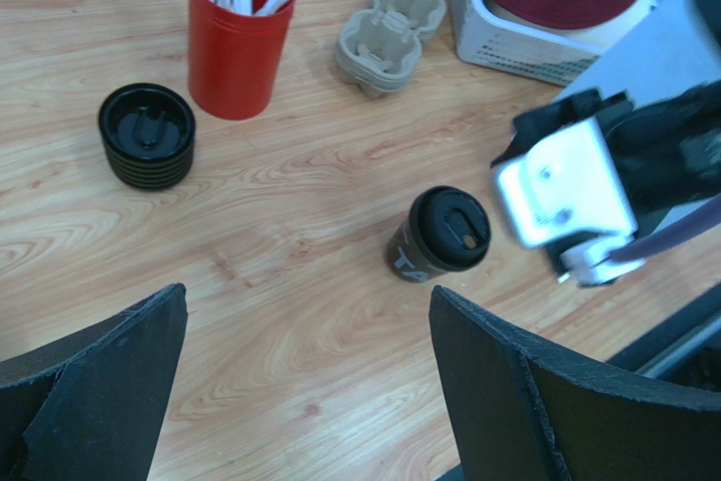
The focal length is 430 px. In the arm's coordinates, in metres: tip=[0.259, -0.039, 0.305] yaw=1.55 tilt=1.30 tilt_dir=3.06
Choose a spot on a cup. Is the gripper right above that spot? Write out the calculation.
Cup: pixel (236, 40)
Going straight down, the gripper lands at: (240, 386)
Gap right in the picture ≈ -0.035 m
Gap up in the picture ≈ 0.308 m
Picture right, in the arm's axes = (cos(yaw), sin(yaw)) = (cos(1.55), sin(1.55)) = (0.021, 1.000)
Picture up, in the arm's axes = (-sin(yaw), cos(yaw)) = (-1.000, 0.021)
Move = gap right · picture right + gap up · picture up = -0.035 · (0.021, 1.000) + 0.308 · (-1.000, 0.021) = (-0.309, -0.029) m
New position = tip + move = (0.259, -0.039) + (-0.309, -0.029) = (-0.050, -0.068) m
Distance to move = √((-0.309)² + (-0.029)²) = 0.310 m
Lined up (within 0.02 m)? 0.310 ≥ 0.02, so no
